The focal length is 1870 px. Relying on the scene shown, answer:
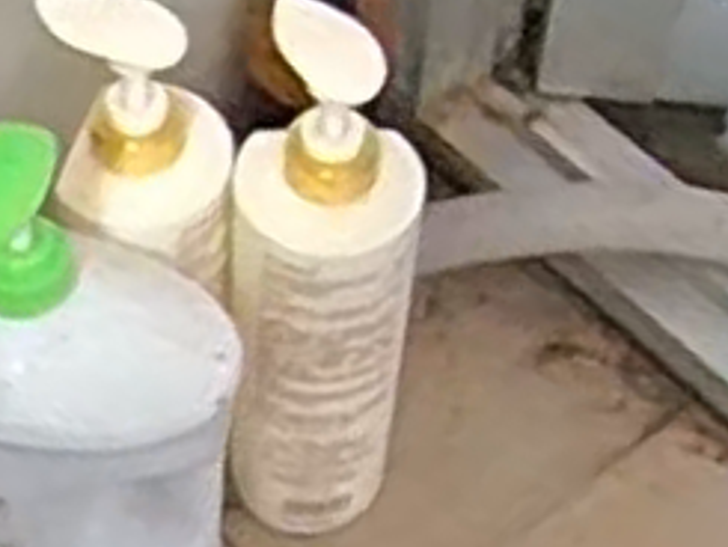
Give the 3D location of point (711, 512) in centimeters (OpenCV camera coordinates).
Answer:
(16.6, 11.4, 90.1)

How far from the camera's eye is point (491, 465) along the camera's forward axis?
3.043 feet

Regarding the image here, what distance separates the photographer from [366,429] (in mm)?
829

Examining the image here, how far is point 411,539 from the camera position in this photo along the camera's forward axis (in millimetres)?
885

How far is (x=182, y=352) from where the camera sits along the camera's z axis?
2.218 feet

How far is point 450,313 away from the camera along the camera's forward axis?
96.2 centimetres

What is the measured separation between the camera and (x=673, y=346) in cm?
92.9

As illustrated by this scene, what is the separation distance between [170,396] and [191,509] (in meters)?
0.103

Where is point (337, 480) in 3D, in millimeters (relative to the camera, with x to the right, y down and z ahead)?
(-12, 93, 845)

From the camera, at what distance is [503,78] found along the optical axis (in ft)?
3.370

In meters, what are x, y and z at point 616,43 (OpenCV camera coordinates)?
(0.135, -0.123, 1.005)

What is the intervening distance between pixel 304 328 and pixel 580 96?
0.333m

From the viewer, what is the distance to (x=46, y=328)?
0.666m

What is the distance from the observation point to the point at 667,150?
1059mm

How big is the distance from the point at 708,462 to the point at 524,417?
9.4cm
